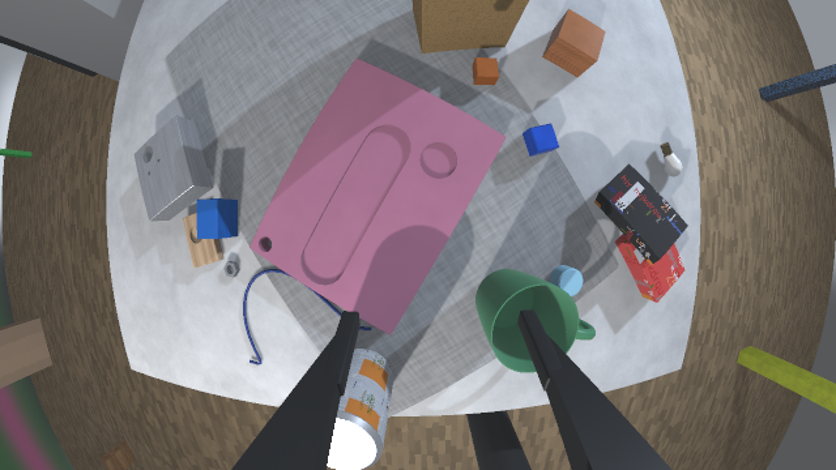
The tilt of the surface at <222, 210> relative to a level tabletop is 88°.
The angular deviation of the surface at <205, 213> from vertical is 90°.
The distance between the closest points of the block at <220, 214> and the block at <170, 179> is 1.7 cm.
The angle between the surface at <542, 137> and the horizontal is 1°.
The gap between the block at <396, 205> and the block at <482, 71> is 4.0 cm.
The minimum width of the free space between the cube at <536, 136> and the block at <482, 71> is 5.9 cm.
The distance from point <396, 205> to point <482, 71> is 15.7 cm.
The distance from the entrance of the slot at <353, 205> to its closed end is 0.5 cm.
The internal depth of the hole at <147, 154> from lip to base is 0.8 cm.
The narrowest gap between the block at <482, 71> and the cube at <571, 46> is 6.5 cm.
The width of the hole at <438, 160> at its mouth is 3.4 cm.
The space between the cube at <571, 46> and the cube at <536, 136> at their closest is 8.5 cm.
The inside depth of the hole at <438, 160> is 0.4 cm.
